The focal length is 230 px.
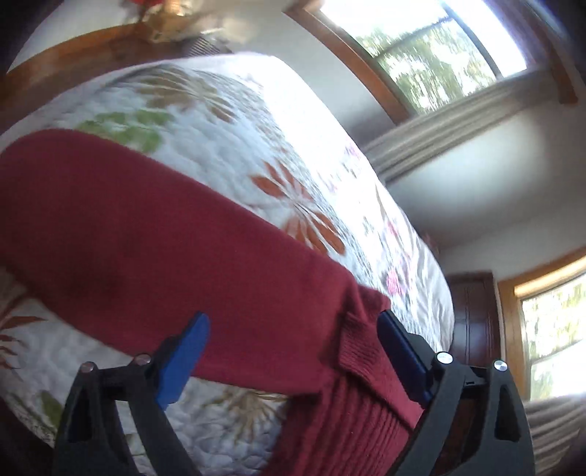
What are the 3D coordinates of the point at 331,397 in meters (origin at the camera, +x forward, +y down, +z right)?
(0.193, 0.153, 0.039)

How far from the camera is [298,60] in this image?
1320 mm

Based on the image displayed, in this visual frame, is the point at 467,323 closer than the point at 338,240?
No

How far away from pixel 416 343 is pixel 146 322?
0.147 meters

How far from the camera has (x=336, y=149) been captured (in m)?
0.940

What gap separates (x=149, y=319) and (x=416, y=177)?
6.060ft

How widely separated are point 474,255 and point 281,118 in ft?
6.335

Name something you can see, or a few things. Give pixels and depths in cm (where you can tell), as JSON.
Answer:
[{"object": "ribbed cuff", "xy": [363, 352]}, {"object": "dark wooden wardrobe", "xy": [476, 319], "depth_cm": 107.3}]

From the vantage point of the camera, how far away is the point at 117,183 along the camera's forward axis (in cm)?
11.3

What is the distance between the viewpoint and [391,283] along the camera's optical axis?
855mm

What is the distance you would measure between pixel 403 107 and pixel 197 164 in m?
1.758

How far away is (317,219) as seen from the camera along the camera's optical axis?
28.5cm

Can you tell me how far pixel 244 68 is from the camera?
2.312ft

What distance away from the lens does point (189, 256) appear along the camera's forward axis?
143 millimetres

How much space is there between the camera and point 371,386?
0.202 metres

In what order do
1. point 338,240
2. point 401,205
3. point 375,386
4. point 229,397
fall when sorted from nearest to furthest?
1. point 229,397
2. point 375,386
3. point 338,240
4. point 401,205

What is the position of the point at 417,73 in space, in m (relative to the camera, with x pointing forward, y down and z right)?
(1.126, -1.330, 0.947)

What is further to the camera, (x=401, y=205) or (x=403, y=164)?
(x=401, y=205)
